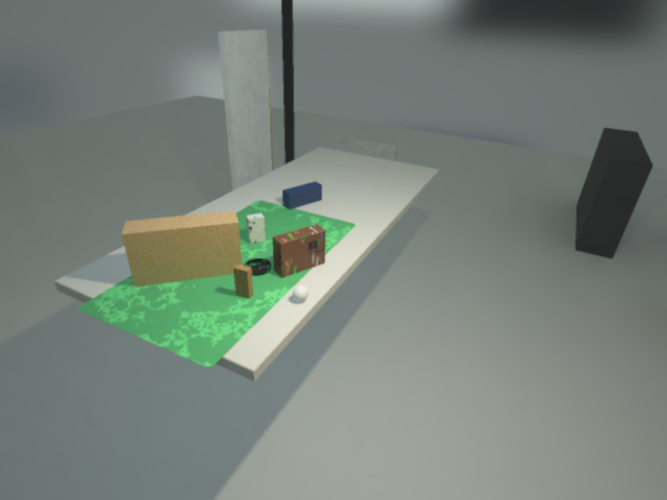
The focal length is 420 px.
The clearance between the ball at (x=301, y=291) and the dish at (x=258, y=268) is 11.7 cm.
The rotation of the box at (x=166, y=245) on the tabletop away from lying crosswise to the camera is 17°.
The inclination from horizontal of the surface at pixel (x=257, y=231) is 90°.
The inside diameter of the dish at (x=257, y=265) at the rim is 6.5 cm.
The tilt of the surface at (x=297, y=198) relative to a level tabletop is 90°.
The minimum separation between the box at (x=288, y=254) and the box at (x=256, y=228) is 14.8 cm.
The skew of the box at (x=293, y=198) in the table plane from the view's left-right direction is 40°.
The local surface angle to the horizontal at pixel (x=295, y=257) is 90°.
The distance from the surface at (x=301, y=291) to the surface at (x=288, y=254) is 11.6 cm.
